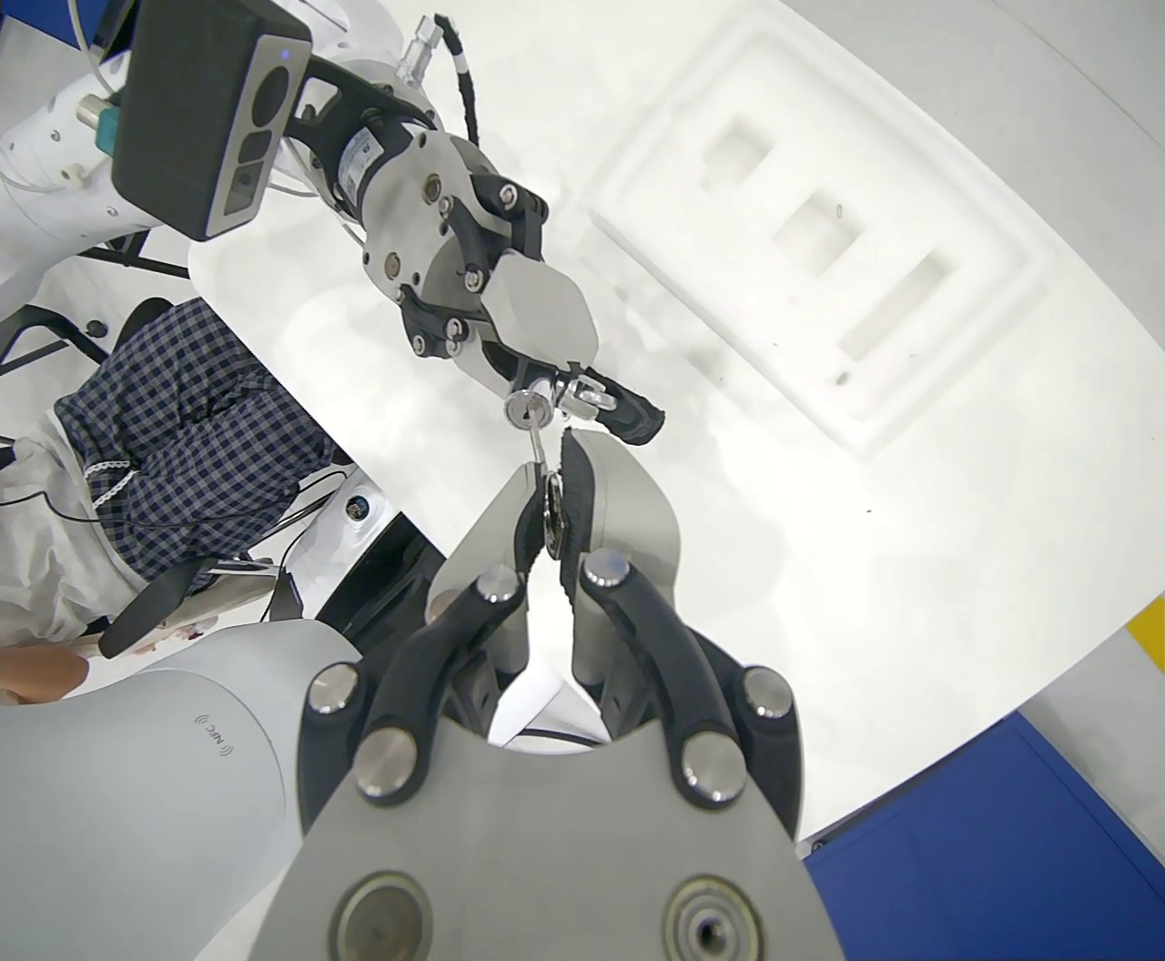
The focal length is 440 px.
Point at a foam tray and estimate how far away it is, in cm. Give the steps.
Location: (947, 201)
Edges: (722, 336), (923, 113)
Apparent size = sqrt((923 - 722)^2 + (336 - 113)^2) = 300 px
Real size: about 22.9 cm
Depth = focal length * real size / apparent size = 440 * 22.9 / 300 = 33.6 cm
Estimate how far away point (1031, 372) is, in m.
0.33
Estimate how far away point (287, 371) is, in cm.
50.8
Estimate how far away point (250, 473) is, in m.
0.63
